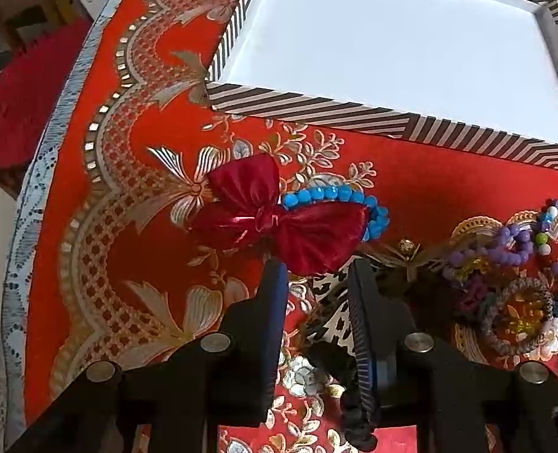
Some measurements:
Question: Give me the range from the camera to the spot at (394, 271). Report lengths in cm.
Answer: The camera is 21.7 cm from the spot at (394, 271).

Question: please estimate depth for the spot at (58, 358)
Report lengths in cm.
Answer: About 22.5 cm from the camera.

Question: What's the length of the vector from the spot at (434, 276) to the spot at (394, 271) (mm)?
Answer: Straight line: 25 mm.

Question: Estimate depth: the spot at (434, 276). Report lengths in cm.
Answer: That's 21.3 cm.

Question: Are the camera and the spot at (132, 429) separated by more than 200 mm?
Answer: no

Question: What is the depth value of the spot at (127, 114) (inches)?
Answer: Somewhere near 11.4 in.

